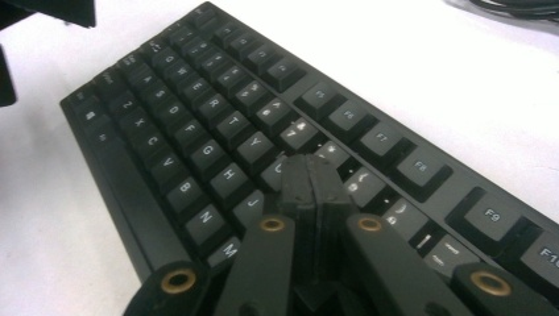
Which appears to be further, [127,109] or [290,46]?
[290,46]

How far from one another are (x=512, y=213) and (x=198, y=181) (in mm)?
124

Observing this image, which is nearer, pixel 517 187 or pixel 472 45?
pixel 517 187

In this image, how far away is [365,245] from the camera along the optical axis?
2.43 inches

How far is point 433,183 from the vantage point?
0.108 m

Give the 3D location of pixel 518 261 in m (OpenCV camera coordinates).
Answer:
(0.076, 0.033, 0.090)

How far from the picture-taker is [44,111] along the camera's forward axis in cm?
21.4

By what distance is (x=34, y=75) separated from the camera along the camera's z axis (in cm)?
24.1

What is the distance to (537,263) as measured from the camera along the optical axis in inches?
3.46

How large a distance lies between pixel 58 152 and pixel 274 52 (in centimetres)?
15.6

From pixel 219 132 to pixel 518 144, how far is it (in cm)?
14.2

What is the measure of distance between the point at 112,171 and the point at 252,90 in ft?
0.275

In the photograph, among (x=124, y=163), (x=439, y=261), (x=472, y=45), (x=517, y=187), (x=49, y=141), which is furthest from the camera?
(x=49, y=141)

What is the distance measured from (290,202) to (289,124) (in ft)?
0.228

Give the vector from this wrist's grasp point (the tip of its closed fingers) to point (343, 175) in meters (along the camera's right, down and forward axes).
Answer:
(0.018, 0.001, 0.005)

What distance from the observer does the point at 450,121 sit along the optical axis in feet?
0.476

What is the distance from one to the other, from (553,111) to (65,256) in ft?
0.833

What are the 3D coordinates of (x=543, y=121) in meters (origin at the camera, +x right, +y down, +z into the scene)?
(0.126, -0.017, 0.136)

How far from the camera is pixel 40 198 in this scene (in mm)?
170

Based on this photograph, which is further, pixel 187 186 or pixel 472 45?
pixel 472 45

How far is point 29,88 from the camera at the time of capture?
23.2cm

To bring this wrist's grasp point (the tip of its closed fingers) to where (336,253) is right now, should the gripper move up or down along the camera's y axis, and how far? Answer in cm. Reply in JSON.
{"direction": "down", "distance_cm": 1.9}

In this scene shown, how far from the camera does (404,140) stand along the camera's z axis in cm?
11.9

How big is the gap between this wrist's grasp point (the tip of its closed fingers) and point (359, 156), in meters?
0.029

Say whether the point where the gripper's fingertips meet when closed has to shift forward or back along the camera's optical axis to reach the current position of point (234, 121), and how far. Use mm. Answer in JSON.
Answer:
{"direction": "forward", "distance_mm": 31}

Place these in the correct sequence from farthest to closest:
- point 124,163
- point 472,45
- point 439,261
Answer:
point 472,45
point 124,163
point 439,261

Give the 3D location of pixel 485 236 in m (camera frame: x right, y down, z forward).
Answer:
(0.069, 0.026, 0.095)
